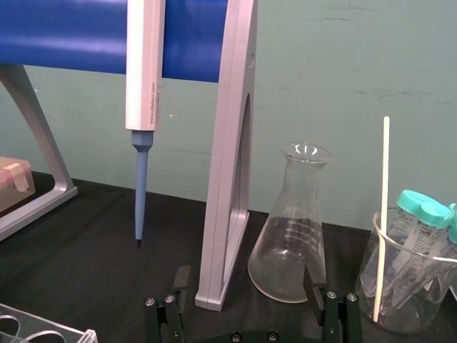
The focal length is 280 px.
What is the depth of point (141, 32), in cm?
21.0
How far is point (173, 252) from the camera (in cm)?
34.1
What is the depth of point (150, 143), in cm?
23.9
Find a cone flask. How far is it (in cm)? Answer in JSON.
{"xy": [289, 229], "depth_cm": 25.5}
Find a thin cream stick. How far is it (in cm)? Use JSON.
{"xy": [383, 215], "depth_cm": 26.3}
